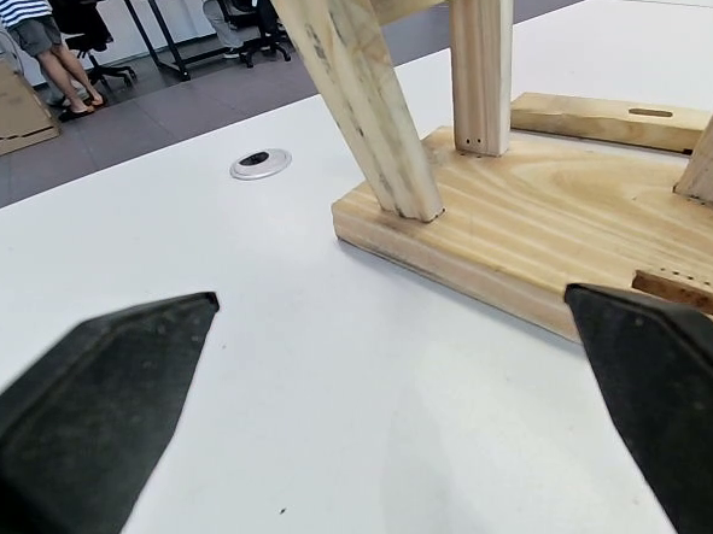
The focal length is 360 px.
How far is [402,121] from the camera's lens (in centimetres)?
17.8

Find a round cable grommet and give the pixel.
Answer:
[259,162]

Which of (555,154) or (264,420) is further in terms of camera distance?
(555,154)

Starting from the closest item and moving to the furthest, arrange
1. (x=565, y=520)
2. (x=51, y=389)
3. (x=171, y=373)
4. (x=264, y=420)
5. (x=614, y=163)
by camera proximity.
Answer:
(x=51, y=389)
(x=171, y=373)
(x=565, y=520)
(x=264, y=420)
(x=614, y=163)

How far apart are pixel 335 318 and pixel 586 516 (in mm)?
137

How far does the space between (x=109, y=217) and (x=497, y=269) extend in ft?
1.039

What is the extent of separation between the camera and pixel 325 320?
0.206 metres

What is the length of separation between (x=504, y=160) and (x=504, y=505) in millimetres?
208

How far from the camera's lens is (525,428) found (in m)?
0.146

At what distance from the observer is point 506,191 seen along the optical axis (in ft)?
0.743

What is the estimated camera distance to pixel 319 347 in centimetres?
19.3

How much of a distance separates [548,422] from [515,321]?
54mm

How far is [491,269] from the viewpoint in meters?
0.182

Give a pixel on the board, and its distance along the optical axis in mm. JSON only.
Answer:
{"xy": [545, 234], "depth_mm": 192}

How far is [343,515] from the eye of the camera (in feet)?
0.439

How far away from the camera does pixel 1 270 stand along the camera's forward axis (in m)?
0.285

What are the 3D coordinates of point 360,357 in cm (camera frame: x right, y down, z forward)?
(0.2, 4.6, 18.4)

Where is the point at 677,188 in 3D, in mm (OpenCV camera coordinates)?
(182, -44, 204)

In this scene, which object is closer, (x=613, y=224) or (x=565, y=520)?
(x=565, y=520)
